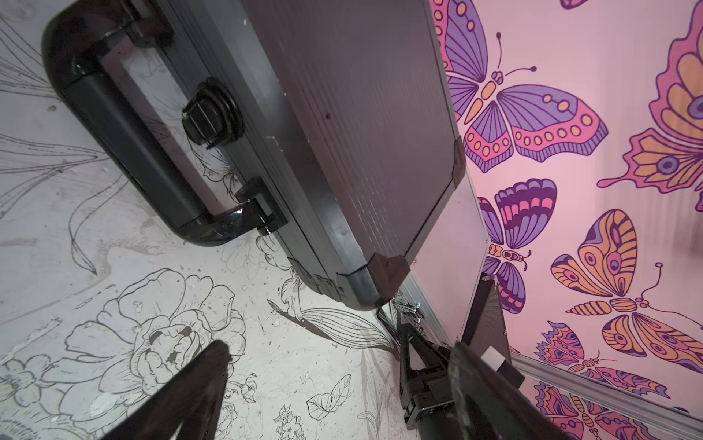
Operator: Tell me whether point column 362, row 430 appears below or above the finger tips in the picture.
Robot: Below.
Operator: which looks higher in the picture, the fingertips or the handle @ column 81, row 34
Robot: The handle @ column 81, row 34.
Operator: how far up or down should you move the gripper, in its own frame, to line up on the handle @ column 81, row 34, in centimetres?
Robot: 10.9 centimeters up.
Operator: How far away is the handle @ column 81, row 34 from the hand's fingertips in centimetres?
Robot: 19.1 centimeters.
